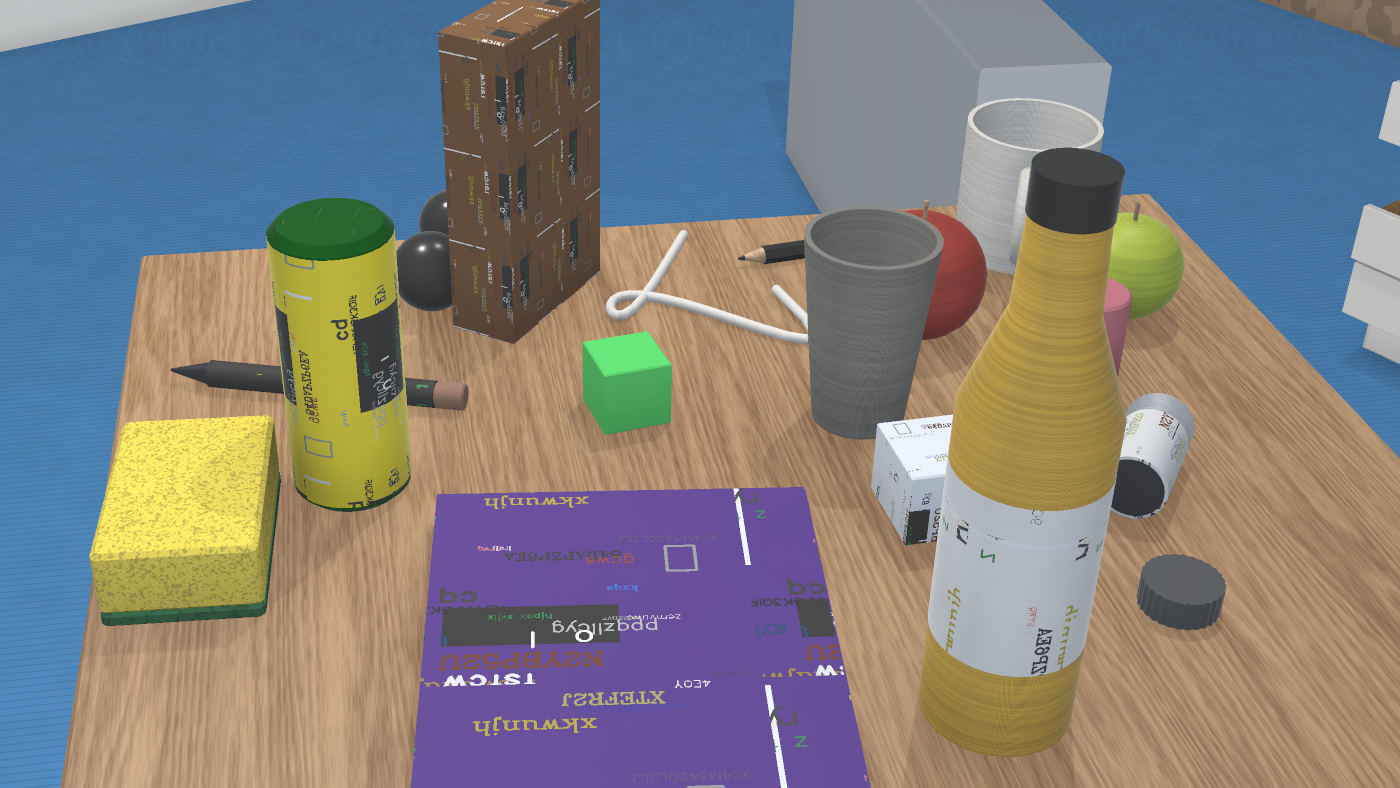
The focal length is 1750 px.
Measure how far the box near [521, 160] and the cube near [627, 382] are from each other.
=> The distance is about 12.9 cm.
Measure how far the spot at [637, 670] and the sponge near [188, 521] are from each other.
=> The distance is about 19.6 cm.
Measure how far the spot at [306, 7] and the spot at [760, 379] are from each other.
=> The distance is about 273.8 cm.
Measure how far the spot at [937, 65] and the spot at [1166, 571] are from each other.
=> The distance is about 143.6 cm.
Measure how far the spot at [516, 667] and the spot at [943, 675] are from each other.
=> The distance is about 16.5 cm.
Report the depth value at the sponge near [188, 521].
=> Looks like 71.7 cm.
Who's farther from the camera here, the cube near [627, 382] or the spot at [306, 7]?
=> The spot at [306, 7] is further.
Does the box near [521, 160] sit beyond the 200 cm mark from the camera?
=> No.
